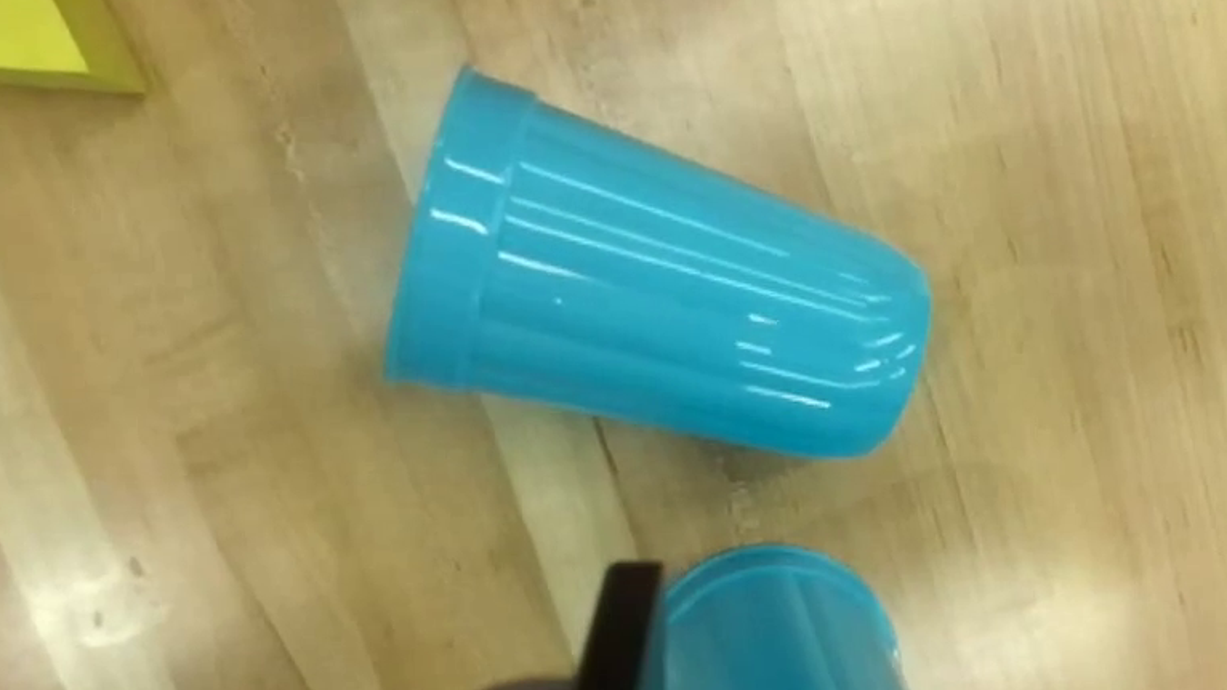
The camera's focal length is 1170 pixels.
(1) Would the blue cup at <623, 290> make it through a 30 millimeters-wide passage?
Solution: no
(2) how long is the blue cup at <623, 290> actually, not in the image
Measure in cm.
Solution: 11.8 centimeters
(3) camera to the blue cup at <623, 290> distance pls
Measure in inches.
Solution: 10.1 inches
